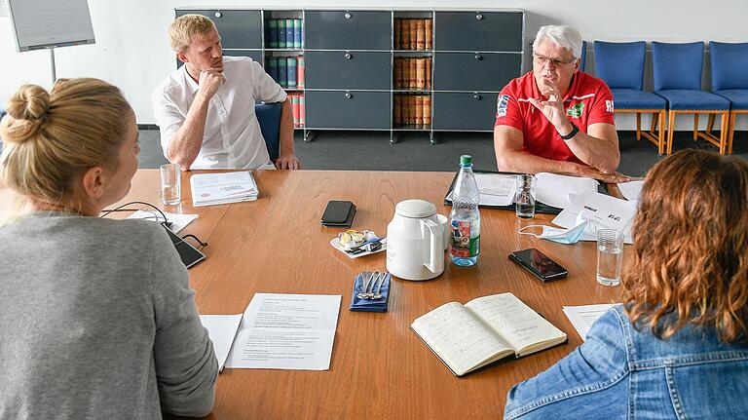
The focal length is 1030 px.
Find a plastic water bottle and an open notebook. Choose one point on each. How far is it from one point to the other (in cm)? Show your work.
Plastic water bottle: at (465, 216), depth ≈ 252.7 cm
Open notebook: at (484, 332), depth ≈ 220.4 cm
Gap across the image ≈ 24.7 cm
Depth gap = 252.7 - 220.4 = 32.3 cm
Distance = √(gap across the image² + depth gap²) = √(24.7² + 32.3²) = 40.7 cm
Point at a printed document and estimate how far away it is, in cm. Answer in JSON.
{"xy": [286, 332], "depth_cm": 224.8}
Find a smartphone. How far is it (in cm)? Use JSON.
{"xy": [539, 264], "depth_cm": 253.2}
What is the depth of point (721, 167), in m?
1.836
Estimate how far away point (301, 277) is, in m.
2.492
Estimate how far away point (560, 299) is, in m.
2.389
